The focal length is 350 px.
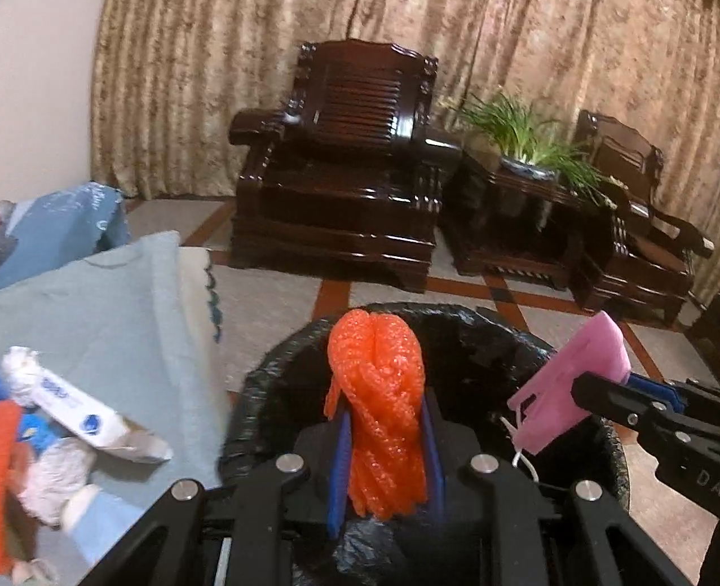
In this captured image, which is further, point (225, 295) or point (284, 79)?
point (284, 79)

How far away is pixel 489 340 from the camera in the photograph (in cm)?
35.4

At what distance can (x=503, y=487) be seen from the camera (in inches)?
2.50

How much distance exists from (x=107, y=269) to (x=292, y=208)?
89.4 cm

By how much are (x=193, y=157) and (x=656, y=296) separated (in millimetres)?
2808

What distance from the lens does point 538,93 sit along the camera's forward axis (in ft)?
5.073

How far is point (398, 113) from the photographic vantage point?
1.565m

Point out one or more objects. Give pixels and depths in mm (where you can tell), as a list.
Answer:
- cloth-covered tabletop (119,306): 342 mm
- black-lined bin (497,351): 350 mm
- orange foam net sleeve (376,397)
- white wrapper (85,419)

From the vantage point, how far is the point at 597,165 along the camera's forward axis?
1590mm

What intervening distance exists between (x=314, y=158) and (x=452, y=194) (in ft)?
2.546

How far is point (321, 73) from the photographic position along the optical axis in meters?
1.502

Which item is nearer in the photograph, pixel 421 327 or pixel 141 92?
pixel 421 327

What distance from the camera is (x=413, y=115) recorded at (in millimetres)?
1551

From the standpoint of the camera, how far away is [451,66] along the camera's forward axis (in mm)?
1559

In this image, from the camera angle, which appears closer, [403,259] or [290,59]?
[403,259]

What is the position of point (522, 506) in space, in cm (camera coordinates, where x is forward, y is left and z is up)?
(5.7, -3.3, -4.5)

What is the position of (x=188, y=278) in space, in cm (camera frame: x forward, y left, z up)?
(43.5, 23.6, 2.3)

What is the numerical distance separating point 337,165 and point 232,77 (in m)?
0.940
